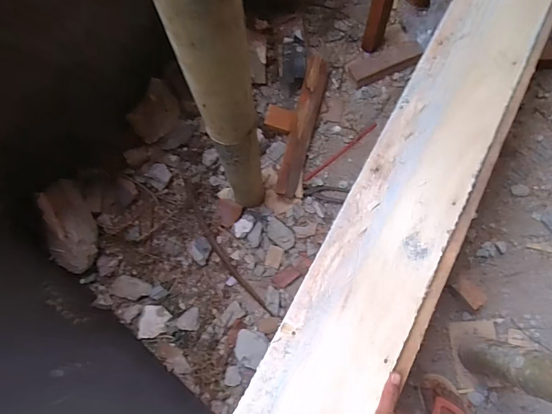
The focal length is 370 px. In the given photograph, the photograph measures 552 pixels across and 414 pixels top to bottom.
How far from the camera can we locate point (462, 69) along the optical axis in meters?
0.546

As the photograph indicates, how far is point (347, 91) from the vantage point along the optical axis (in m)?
1.030

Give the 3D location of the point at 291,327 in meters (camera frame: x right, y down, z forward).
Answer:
(0.020, 0.148, 0.461)

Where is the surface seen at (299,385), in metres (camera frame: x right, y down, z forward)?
(0.029, 0.213, 0.445)

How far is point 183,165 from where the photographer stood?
102.4cm

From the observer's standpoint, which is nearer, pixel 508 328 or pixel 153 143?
pixel 508 328

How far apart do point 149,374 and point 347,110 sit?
2.584ft

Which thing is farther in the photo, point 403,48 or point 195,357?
point 403,48

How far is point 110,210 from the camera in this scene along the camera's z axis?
3.300ft

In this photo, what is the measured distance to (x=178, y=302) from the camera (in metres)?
0.943

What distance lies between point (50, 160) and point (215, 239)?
44.1 cm

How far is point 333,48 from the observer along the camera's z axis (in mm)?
1048

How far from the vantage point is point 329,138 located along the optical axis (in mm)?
1006

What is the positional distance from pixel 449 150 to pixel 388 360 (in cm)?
30.0

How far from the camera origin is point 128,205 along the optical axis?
1.014 m

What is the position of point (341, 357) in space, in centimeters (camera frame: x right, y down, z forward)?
(8.1, 18.5, 45.5)

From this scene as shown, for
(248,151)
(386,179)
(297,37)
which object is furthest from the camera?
(297,37)

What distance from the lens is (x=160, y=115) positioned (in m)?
1.007

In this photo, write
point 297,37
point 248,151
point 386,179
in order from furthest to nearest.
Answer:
point 297,37, point 248,151, point 386,179

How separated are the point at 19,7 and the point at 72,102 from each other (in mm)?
244

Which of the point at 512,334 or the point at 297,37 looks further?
the point at 297,37

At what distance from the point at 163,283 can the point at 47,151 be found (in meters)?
0.420

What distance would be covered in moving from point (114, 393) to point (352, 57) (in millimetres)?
957
